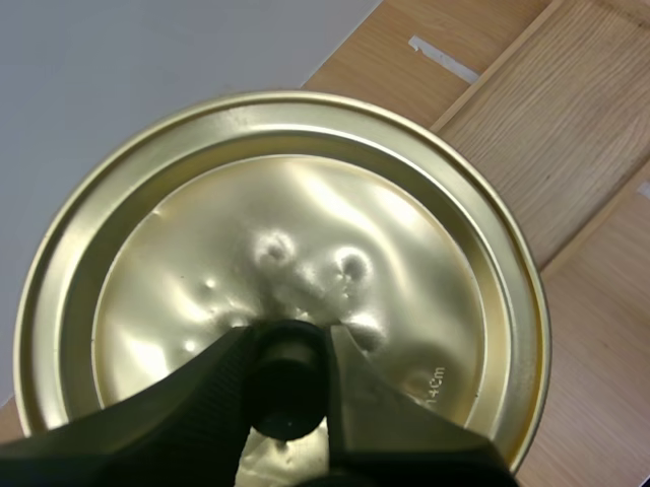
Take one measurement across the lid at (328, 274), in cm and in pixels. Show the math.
True span ≈ 16.1 cm
Endpoints: (39, 252), (542, 291)
Span in pixels = √((542 − 39)² + (291 − 252)²) = 505 px
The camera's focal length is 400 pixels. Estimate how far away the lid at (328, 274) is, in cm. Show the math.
Depth = focal length × true span ÷ span in pixels = 400 × 16.1 ÷ 505 = 12.8 cm
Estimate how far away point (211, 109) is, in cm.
12.5
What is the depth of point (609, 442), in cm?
29.6
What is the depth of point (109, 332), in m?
0.134
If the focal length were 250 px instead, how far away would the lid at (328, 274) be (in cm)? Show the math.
Depth = focal length × true span ÷ span in pixels = 250 × 16.1 ÷ 505 = 8.0 cm
